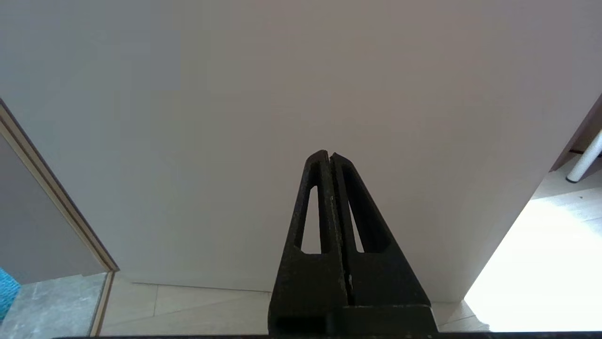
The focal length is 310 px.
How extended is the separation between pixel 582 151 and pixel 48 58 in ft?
5.692

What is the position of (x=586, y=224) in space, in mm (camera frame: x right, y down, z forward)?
(973, 174, 1030)

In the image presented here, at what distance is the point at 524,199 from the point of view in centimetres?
55.7

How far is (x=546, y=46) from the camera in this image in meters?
0.385

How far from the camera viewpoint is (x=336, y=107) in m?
0.448

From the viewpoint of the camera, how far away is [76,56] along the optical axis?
410 millimetres

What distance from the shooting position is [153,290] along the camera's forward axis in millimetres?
824

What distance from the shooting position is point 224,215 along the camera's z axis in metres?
0.617

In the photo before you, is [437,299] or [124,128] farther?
[437,299]

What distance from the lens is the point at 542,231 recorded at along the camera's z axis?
1.016m

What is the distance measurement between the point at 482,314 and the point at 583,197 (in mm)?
679

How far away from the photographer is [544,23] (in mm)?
368

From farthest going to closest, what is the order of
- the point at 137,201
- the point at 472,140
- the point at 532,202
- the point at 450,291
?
1. the point at 532,202
2. the point at 450,291
3. the point at 137,201
4. the point at 472,140

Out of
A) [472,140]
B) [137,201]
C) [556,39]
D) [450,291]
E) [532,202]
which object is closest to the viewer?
[556,39]

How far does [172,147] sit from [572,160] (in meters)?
1.521

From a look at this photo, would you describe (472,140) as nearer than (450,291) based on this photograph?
Yes

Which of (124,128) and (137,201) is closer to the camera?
(124,128)

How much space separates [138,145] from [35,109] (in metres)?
0.153

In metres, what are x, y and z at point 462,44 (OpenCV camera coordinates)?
(0.205, -0.165, 0.386)

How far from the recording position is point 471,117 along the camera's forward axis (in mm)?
451

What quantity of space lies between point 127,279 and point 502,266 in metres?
1.094

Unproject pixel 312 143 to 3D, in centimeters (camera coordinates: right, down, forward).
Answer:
(1.8, -4.8, 49.2)

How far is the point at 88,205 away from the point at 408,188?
63.2 cm
